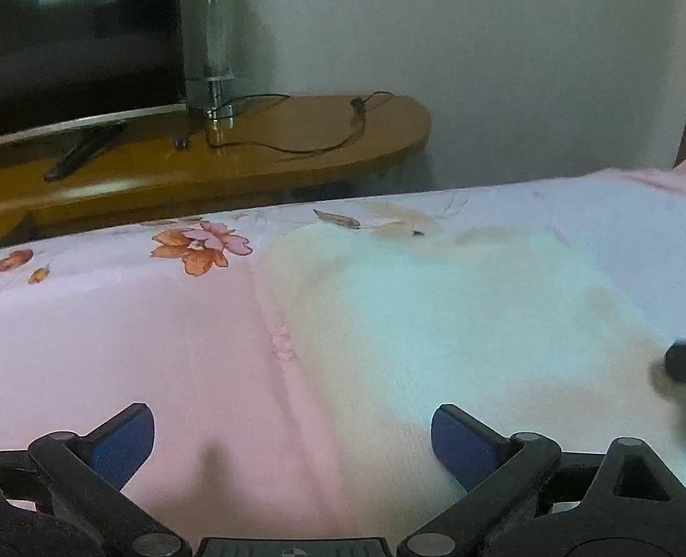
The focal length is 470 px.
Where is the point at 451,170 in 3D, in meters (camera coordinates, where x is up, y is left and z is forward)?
(0.288, -0.295, 1.216)

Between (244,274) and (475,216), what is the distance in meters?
0.20

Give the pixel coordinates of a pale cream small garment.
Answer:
[470,329]

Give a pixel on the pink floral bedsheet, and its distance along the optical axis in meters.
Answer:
(45, 366), 0.206 meters

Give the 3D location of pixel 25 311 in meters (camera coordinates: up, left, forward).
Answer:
(-0.019, 0.194, 0.240)

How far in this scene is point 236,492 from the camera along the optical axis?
0.17 metres

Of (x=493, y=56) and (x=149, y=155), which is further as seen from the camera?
(x=493, y=56)

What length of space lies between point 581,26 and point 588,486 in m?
1.43

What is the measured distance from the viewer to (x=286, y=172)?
0.63 m

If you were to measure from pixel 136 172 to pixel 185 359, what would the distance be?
1.609 ft

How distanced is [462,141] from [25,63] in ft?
3.34

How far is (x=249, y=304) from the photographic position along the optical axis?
26.3 cm

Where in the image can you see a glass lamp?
(214,47)

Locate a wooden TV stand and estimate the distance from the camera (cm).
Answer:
[170, 179], 60.0 cm

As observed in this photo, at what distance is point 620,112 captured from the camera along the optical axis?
1291mm

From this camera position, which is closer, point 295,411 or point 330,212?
point 295,411

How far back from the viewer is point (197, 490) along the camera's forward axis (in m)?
0.17

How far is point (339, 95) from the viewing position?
0.98 metres

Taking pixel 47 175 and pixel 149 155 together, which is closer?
pixel 47 175

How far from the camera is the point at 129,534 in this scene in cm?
5.9

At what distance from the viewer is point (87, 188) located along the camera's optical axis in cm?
57.6
